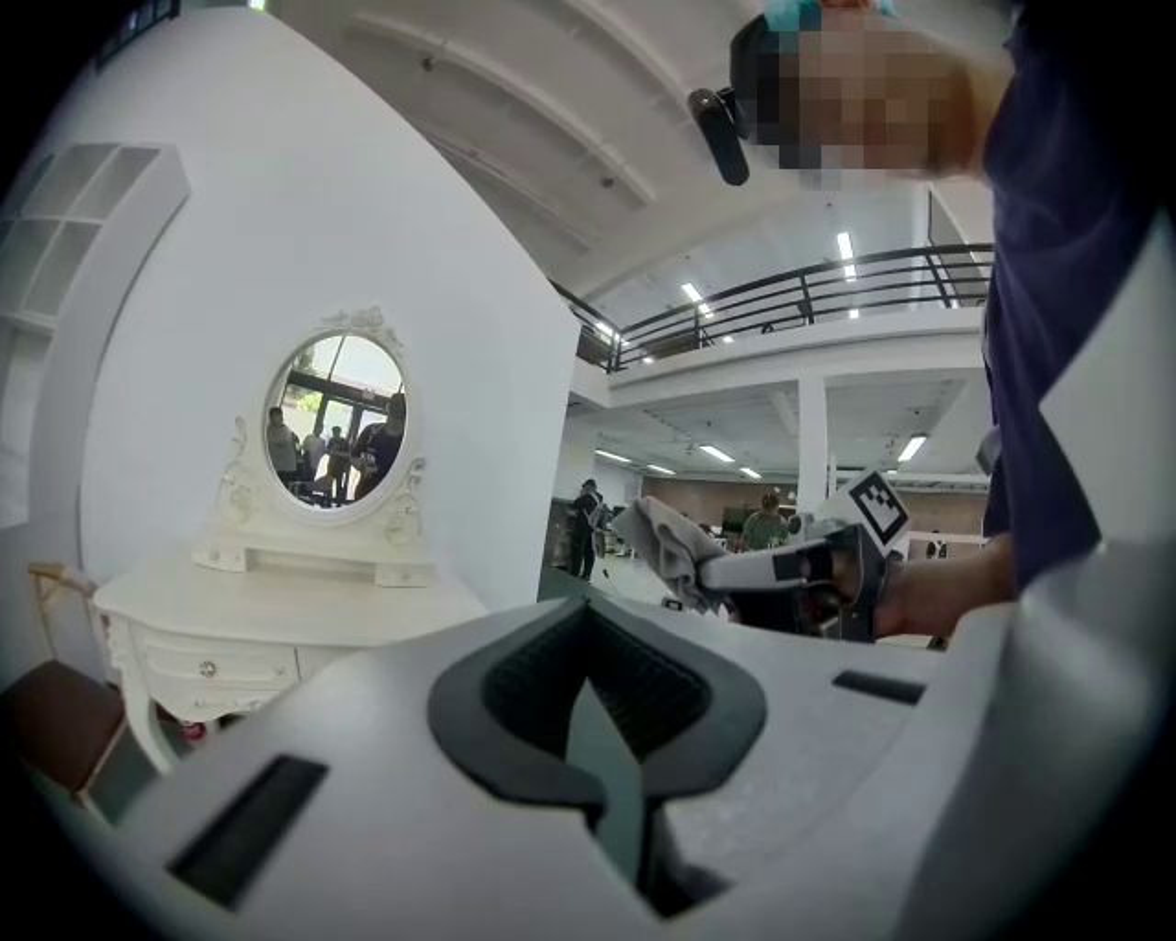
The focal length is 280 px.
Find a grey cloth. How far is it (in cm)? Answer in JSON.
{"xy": [671, 544], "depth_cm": 19.6}
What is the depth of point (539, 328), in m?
1.154
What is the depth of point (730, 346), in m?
2.467
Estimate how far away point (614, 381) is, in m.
3.605
